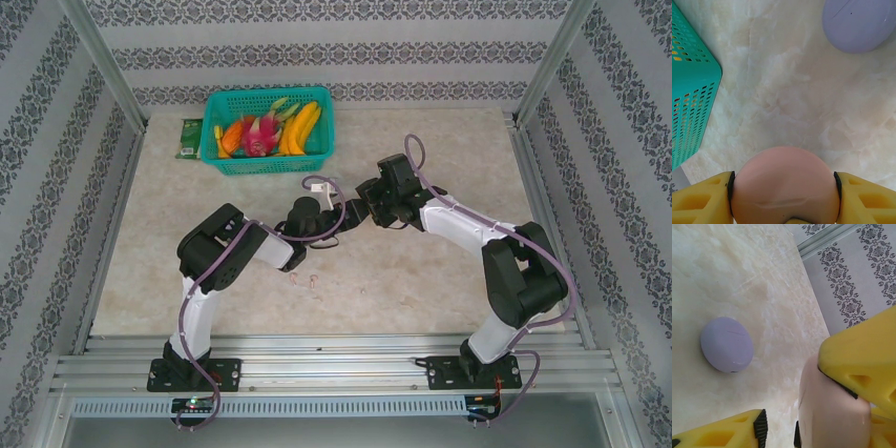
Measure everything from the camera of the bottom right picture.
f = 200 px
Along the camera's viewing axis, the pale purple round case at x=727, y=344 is 6 in out.
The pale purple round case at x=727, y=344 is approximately 2 in in width.
